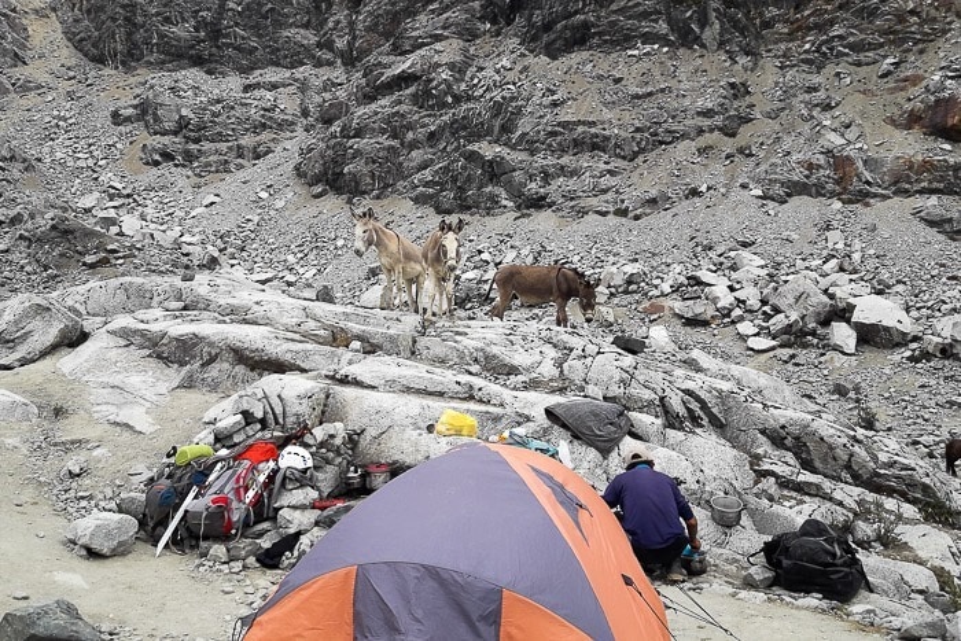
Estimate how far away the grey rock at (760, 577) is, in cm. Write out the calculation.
Endpoints: (742, 577), (775, 577)
True size ≈ 36.7 cm
Size in pixels = 775 − 742 = 33 px
Focal length ≈ 700 px
Distance from the camera = focal length × true size / size in pixels = 700 × 36.7 / 33 = 778.5 cm
